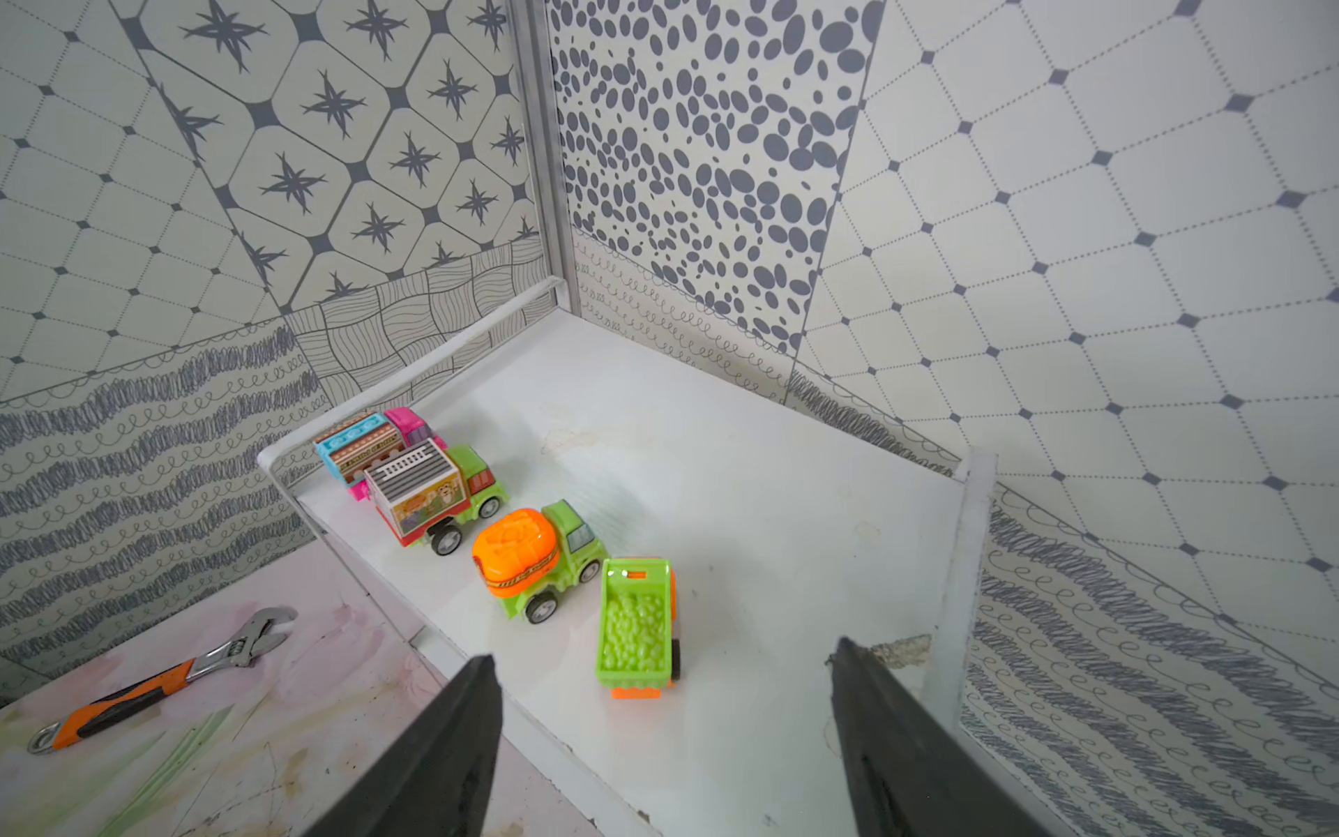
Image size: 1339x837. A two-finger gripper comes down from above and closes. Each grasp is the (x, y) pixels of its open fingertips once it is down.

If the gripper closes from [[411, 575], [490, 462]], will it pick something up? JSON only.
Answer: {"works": true}

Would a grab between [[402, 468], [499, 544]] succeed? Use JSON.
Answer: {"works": true}

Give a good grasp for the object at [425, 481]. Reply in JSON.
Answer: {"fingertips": [[345, 574], [519, 451]]}

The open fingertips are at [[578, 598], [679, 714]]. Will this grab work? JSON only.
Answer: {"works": true}

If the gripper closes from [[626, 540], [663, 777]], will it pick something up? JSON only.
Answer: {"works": true}

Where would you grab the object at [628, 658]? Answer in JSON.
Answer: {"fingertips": [[574, 636], [703, 638]]}

